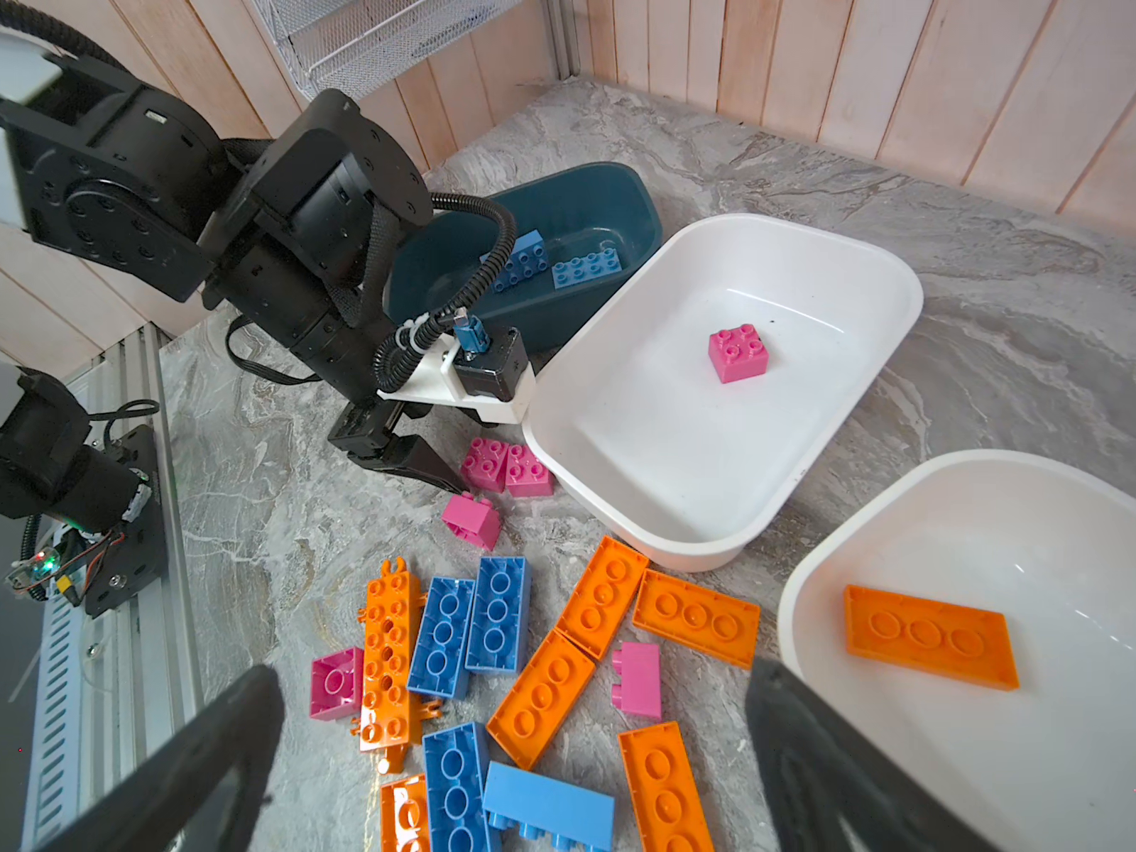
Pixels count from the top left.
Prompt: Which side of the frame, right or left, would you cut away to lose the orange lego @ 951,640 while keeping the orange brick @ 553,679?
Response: right

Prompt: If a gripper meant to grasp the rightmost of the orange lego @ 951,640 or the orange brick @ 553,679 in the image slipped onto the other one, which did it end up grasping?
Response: the orange brick

